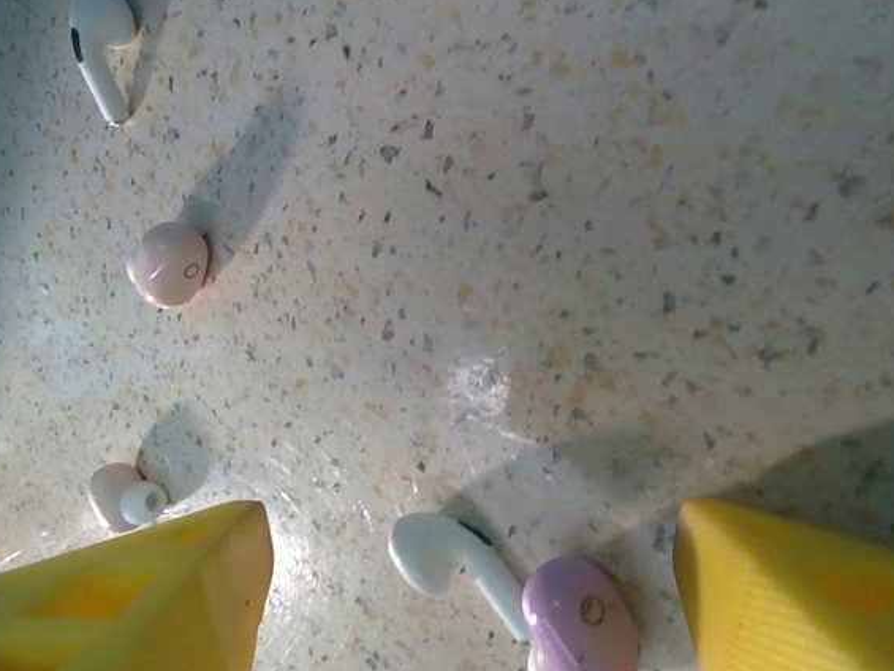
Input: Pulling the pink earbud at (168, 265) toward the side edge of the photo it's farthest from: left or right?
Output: right
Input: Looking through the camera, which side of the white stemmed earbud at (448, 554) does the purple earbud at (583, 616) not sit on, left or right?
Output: left
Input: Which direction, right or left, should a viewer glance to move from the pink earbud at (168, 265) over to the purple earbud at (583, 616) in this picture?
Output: right
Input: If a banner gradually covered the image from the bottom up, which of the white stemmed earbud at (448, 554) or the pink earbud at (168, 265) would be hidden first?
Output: the white stemmed earbud
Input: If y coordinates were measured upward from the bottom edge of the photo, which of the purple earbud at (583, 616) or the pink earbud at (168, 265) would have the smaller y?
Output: the purple earbud
